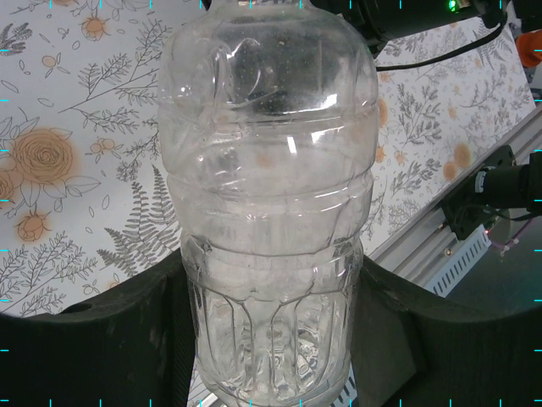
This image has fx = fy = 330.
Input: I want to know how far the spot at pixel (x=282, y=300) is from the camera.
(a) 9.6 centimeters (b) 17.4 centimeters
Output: (a) 9.6 centimeters
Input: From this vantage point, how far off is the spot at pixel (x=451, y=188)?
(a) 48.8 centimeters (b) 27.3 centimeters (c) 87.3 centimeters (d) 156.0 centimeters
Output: (a) 48.8 centimeters
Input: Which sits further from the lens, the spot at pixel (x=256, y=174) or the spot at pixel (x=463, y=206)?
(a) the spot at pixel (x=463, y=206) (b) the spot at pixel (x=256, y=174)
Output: (a) the spot at pixel (x=463, y=206)
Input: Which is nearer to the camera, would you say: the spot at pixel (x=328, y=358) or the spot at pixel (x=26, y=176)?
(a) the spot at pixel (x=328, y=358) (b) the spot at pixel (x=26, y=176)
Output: (a) the spot at pixel (x=328, y=358)
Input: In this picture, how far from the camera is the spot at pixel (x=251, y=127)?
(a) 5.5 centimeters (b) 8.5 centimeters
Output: (b) 8.5 centimeters
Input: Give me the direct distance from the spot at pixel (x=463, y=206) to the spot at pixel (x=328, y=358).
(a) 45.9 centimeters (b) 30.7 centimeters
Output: (a) 45.9 centimeters
